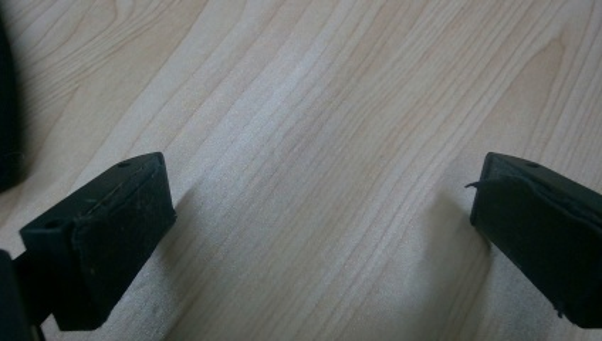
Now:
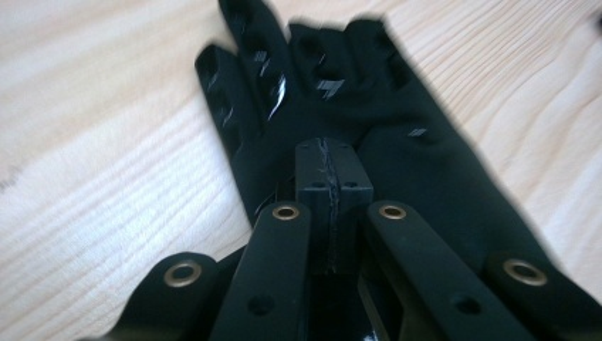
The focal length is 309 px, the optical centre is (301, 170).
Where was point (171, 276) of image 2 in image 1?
on the gripper
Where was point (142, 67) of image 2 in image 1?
out of view
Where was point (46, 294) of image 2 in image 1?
out of view
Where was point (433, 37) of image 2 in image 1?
out of view
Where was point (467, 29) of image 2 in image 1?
out of view
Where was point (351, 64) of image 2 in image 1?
out of view
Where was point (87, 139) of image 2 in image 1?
out of view
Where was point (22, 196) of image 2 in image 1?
out of view
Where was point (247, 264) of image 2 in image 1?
on the gripper
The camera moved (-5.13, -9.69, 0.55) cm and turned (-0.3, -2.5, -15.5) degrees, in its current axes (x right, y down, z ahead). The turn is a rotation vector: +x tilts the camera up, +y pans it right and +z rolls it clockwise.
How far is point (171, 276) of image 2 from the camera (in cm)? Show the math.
In image 1: it moves with the camera, so can't triangulate
Depth ≈ 6.0 cm
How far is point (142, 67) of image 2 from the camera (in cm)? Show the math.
In image 1: out of view, so can't triangulate
Depth ≈ 14.4 cm
